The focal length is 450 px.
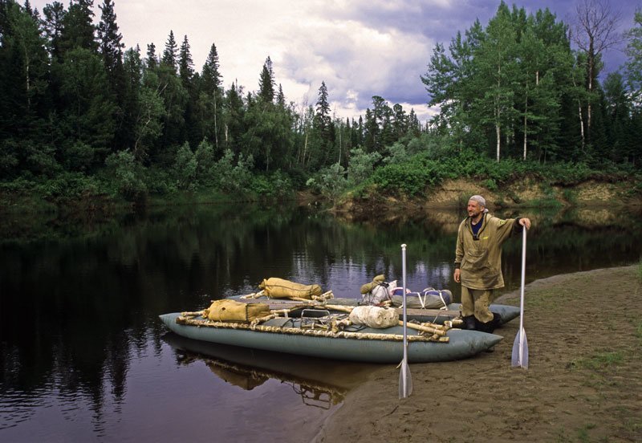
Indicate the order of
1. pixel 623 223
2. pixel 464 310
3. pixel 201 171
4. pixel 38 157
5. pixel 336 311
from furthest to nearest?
pixel 201 171 → pixel 38 157 → pixel 623 223 → pixel 336 311 → pixel 464 310

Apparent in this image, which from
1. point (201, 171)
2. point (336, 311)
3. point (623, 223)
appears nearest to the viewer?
point (336, 311)

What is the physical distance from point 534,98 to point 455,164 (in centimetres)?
949

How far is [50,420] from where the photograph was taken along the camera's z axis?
6645 mm

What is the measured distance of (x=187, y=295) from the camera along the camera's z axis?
44.4 ft

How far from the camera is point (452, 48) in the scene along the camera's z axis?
50469 mm

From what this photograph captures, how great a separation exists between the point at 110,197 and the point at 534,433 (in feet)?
163

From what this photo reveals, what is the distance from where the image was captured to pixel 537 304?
10.5 meters

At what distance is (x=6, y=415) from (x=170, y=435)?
2.75 meters

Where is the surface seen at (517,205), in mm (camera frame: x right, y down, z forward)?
(19603, -1644, 45156)

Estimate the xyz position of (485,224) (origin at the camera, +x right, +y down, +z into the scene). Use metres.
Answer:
(2.73, 0.05, 7.47)

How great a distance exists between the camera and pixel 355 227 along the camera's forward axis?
32.2m

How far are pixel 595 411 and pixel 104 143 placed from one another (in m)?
54.1

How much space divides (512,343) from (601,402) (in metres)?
2.80

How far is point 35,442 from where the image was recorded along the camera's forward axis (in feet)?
20.0

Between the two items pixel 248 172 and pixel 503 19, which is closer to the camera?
pixel 503 19

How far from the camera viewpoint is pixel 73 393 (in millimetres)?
7527

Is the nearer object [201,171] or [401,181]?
[401,181]

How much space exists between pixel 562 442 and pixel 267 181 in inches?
2606

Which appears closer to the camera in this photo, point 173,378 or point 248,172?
point 173,378

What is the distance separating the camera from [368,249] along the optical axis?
2197 cm

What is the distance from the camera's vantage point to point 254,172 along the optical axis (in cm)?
7075

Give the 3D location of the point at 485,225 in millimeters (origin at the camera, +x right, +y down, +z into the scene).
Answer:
(2726, 73, 7473)
